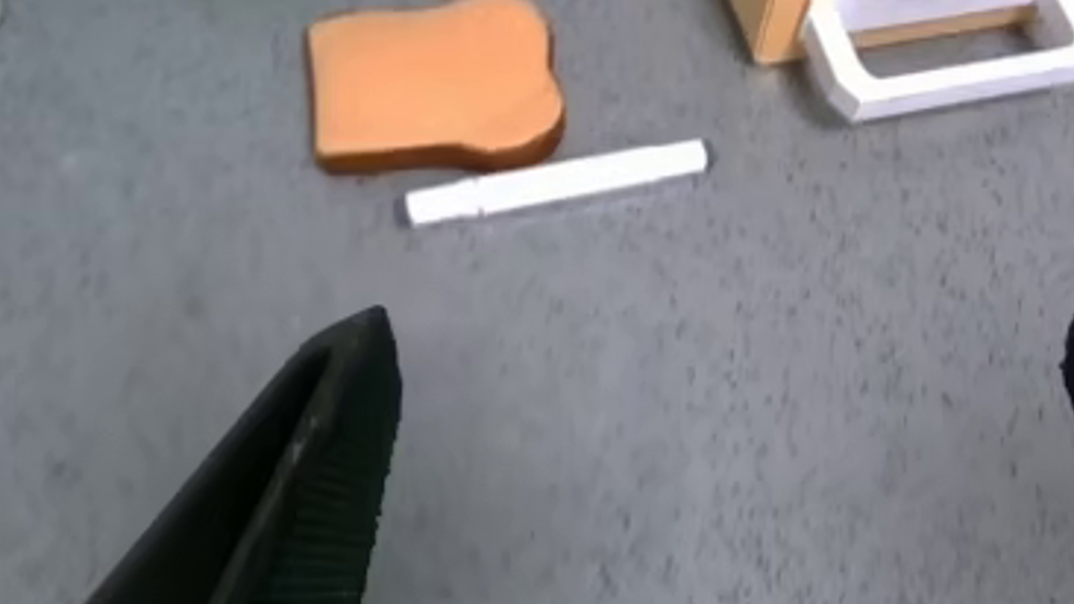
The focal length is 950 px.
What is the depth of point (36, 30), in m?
0.459
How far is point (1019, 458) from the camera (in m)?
0.426
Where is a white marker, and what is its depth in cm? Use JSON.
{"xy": [594, 174], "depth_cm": 44.4}
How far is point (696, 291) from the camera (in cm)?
44.2
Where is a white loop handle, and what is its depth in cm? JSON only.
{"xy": [855, 10], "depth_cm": 46.0}
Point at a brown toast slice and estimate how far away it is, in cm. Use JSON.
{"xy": [435, 95], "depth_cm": 44.0}
